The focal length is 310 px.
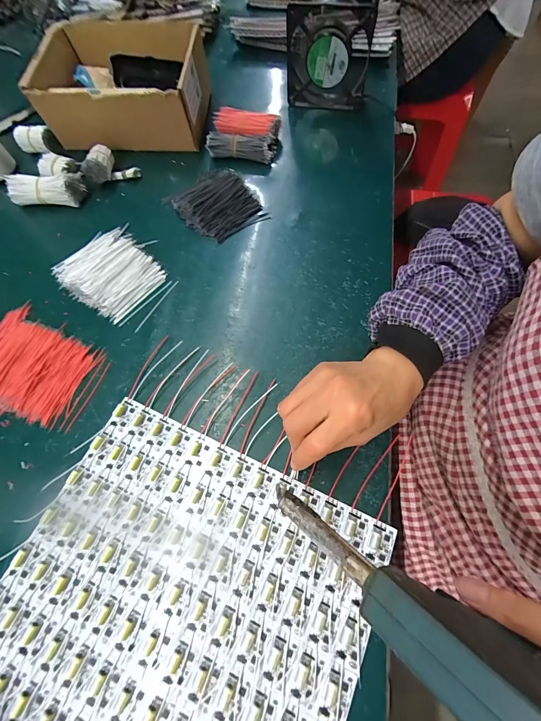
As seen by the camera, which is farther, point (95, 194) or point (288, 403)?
point (95, 194)

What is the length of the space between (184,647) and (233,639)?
0.038 meters

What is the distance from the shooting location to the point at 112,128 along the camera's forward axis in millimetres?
435

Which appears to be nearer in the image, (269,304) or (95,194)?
(269,304)

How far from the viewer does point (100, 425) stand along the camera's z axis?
12.57 inches

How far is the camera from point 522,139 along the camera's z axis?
1447mm

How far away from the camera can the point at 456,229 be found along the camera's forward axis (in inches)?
12.02

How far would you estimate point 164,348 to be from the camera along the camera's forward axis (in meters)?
0.347

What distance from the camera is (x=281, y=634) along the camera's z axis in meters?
0.243

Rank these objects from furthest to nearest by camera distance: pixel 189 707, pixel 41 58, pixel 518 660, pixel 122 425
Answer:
1. pixel 41 58
2. pixel 122 425
3. pixel 189 707
4. pixel 518 660

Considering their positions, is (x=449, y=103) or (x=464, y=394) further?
(x=449, y=103)

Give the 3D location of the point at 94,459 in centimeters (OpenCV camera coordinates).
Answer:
(-16.8, 9.4, 30.3)

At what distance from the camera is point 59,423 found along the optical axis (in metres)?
0.321

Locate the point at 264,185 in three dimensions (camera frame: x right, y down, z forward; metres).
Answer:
(-0.008, -0.253, 0.440)

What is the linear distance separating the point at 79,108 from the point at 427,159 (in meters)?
1.178

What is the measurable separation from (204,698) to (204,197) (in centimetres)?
49.8

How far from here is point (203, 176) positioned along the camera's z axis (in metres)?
0.440

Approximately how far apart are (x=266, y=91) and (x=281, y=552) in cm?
68.3

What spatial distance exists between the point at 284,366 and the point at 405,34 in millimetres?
989

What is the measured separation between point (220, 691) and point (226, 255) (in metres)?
0.412

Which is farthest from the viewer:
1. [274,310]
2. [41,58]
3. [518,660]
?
[41,58]

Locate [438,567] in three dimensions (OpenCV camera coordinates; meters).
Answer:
(0.181, 0.222, 0.327)

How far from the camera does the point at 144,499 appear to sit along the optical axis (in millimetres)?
286
